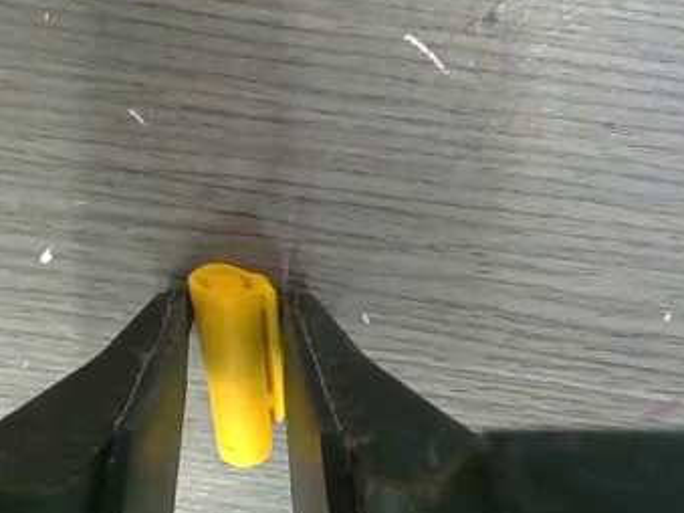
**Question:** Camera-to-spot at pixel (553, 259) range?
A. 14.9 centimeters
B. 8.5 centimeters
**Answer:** A

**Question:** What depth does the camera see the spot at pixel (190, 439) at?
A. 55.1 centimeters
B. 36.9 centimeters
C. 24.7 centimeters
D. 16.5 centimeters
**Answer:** D

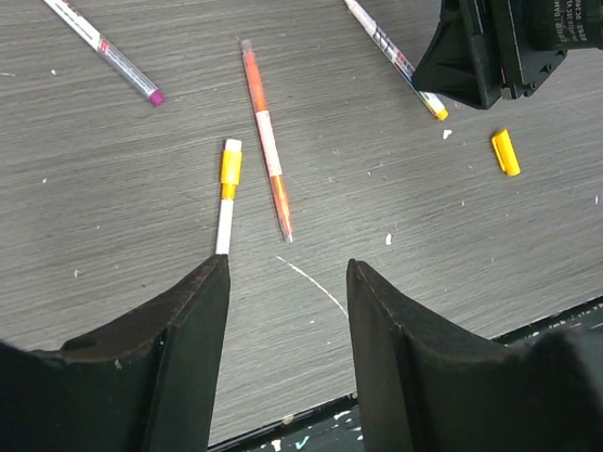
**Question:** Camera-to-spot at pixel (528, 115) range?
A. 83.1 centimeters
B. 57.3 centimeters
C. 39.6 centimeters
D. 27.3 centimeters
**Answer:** C

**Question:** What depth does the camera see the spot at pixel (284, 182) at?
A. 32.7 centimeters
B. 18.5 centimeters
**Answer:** A

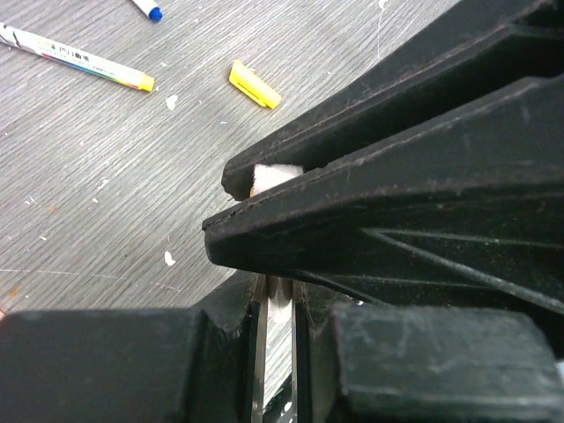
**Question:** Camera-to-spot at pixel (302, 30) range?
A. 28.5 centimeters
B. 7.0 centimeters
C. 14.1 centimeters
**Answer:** A

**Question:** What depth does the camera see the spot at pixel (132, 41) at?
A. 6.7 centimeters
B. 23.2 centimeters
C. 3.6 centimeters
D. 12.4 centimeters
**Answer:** B

